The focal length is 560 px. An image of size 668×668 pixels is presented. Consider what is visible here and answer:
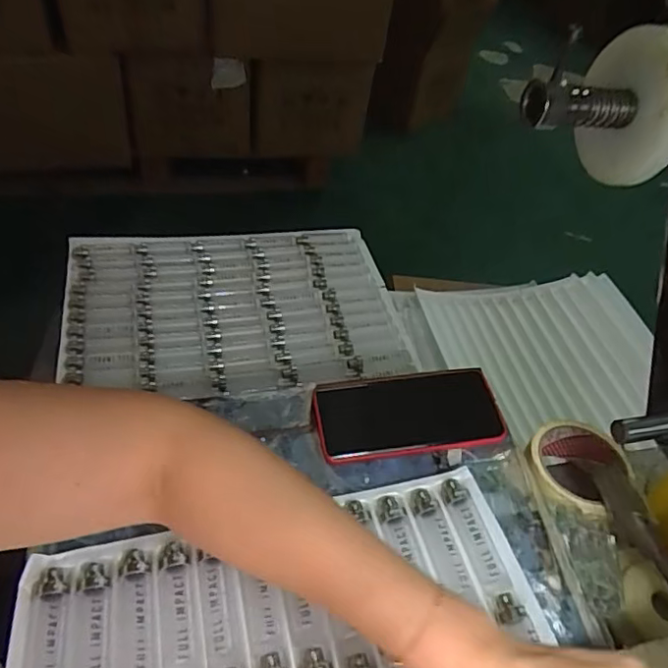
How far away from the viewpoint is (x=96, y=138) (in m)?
1.591

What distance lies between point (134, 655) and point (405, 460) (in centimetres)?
24.4

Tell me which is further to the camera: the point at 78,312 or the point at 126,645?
the point at 78,312

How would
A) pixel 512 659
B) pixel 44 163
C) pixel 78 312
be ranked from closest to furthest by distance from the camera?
pixel 512 659 → pixel 78 312 → pixel 44 163

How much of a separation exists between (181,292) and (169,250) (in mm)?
94

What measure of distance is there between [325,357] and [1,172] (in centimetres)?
140.4

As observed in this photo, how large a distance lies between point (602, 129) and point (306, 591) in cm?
29.4

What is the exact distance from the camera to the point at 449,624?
258 millimetres

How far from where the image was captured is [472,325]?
1.007 m

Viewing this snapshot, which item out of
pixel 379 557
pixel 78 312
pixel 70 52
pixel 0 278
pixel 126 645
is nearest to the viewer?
pixel 379 557

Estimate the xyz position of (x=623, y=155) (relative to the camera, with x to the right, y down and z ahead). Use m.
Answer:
(0.161, -0.099, 0.311)

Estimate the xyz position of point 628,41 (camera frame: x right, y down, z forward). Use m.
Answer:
(0.163, -0.162, 0.310)

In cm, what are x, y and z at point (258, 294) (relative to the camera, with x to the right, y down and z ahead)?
(-11.2, -5.9, 83.4)

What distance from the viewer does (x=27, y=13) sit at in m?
1.264

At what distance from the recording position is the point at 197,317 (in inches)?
31.17

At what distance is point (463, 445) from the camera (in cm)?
48.0

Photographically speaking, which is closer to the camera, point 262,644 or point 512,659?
point 512,659

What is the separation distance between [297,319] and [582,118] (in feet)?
1.804

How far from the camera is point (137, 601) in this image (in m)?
0.369

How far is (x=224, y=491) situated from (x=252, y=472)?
0.056 ft

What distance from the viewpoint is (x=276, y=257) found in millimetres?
904

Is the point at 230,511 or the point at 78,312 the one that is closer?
the point at 230,511

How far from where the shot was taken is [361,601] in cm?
26.5
